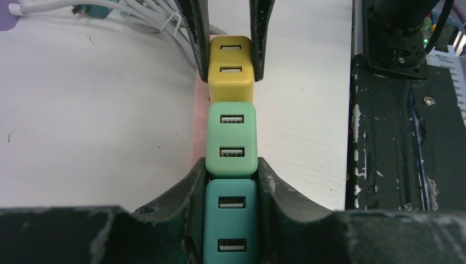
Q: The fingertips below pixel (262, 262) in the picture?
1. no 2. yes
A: 1
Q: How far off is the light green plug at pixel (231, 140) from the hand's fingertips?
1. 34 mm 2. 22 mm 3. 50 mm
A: 1
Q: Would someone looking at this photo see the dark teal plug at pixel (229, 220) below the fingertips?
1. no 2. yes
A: 2
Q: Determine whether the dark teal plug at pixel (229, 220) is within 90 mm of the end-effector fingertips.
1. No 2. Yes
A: 2
